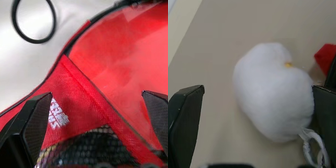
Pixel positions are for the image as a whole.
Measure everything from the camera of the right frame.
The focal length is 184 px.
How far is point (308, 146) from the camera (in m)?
0.100
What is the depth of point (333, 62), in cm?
10.9
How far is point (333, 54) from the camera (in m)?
0.114
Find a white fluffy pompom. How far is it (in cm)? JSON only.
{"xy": [273, 103], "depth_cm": 10.4}
